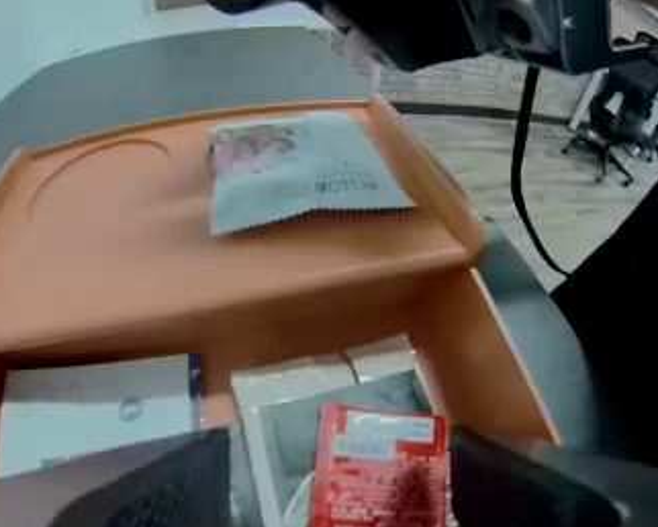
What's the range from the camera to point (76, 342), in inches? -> 3.9 inches
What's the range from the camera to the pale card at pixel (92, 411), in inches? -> 4.4 inches
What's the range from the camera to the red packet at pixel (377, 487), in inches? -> 4.0 inches
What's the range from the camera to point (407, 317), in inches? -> 6.4 inches
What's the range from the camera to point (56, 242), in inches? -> 4.3 inches
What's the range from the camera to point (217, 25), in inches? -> 29.8 inches
